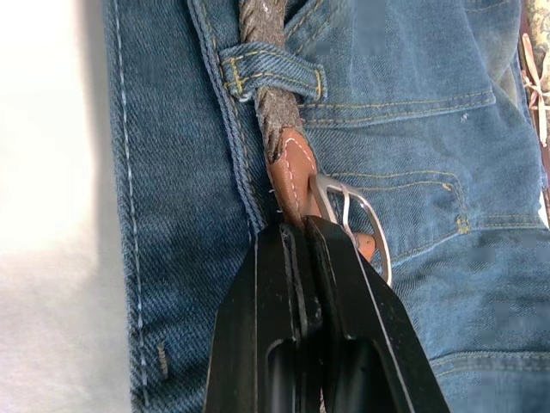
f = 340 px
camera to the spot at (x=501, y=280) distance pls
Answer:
~18.4 centimeters
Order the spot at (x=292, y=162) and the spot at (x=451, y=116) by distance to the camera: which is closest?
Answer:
the spot at (x=292, y=162)
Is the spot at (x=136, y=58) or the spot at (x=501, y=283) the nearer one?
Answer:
the spot at (x=136, y=58)
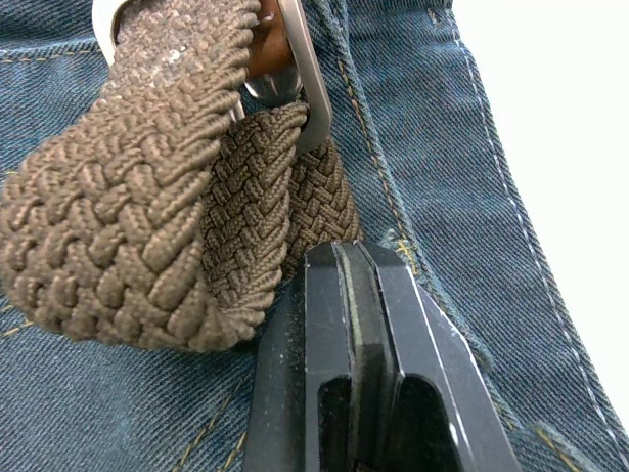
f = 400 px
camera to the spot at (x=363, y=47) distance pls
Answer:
~10.6 centimeters
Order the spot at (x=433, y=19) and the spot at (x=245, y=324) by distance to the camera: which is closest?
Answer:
the spot at (x=245, y=324)
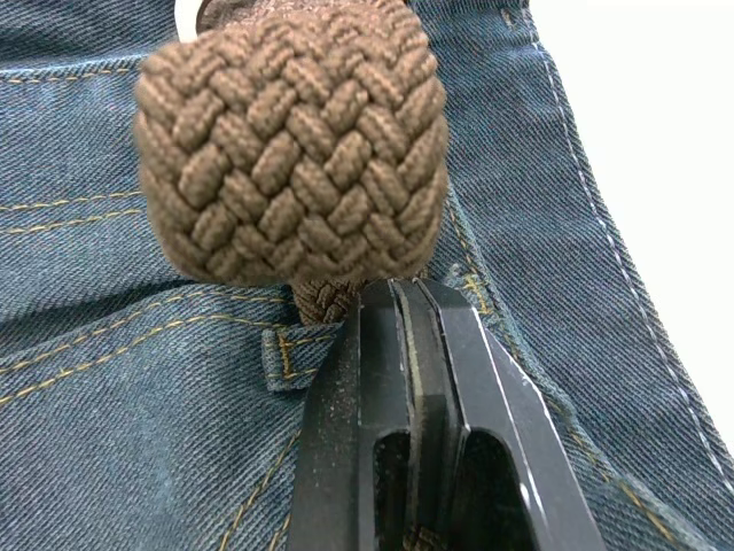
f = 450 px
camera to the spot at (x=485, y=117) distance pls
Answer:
~11.7 centimeters
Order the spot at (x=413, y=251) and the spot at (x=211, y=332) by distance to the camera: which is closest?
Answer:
the spot at (x=413, y=251)
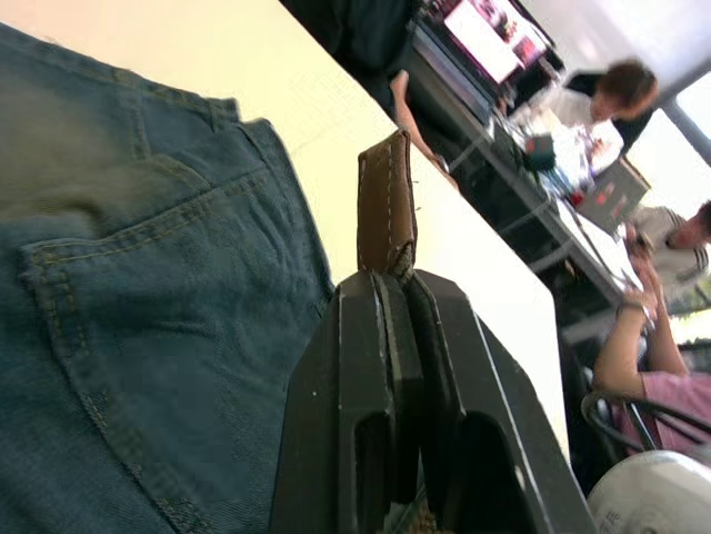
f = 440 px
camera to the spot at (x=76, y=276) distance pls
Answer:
~20.4 centimeters
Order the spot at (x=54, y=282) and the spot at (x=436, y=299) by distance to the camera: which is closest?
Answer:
the spot at (x=436, y=299)
